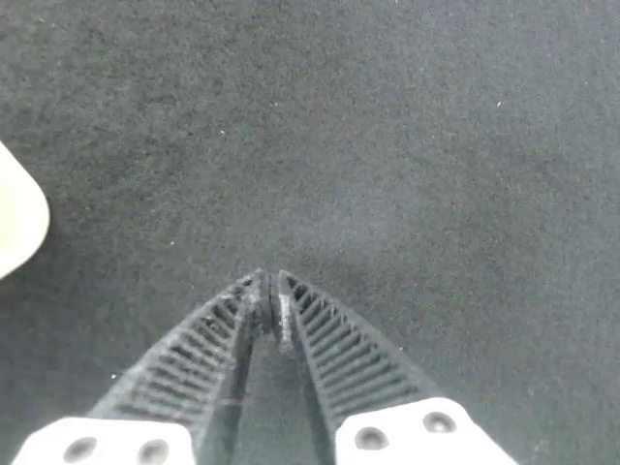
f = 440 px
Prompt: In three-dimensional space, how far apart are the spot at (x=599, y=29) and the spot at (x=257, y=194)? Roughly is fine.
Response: About 7 in.

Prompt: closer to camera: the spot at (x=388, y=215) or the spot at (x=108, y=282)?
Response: The spot at (x=108, y=282) is nearer the lens.

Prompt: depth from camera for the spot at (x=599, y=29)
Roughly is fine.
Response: About 8 in.

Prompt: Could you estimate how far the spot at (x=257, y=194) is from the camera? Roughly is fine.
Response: Close to 6 in.

